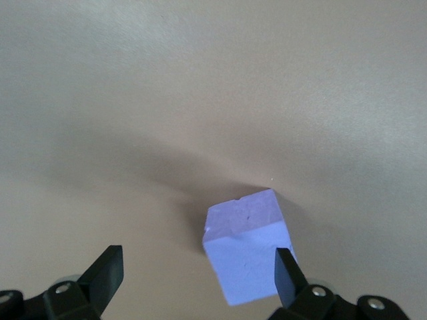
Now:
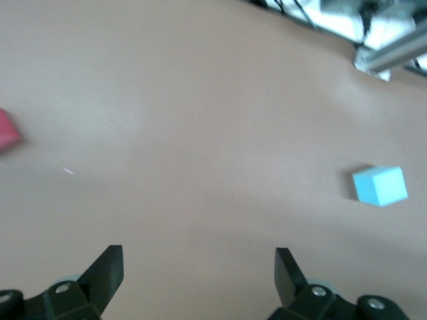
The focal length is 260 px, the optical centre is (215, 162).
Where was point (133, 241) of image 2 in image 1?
[102, 215]
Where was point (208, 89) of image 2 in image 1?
out of view
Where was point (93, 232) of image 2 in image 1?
[29, 188]
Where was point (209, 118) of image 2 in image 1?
out of view
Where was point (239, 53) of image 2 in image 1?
out of view
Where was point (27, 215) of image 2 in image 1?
out of view
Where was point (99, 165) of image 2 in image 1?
[28, 50]
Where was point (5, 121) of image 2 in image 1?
out of view
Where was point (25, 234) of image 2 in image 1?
out of view
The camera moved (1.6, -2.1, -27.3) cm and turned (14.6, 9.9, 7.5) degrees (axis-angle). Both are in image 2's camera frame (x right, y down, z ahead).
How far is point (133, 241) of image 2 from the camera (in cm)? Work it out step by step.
Same point in image 1: (102, 215)
Lens distortion: small
With the camera's turn undone = (102, 215) rotated by (-14.6, -9.9, -7.5) degrees = (42, 321)
Disparity in x = 42 - 133 = -91 px
Pixels from centre = 42 - 215 = -173 px
Depth = (focal length · move right - pixels from centre · move ahead) / disparity = (260 · 1.6 - (-173) · (-27.3)) / (-91) = (416 - 4722.9) / (-91) = -4306.9 / (-91) = 47.3 cm
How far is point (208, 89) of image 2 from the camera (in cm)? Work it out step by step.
Same point in image 1: out of view, so can't triangulate
Estimated depth ≈ 48.8 cm
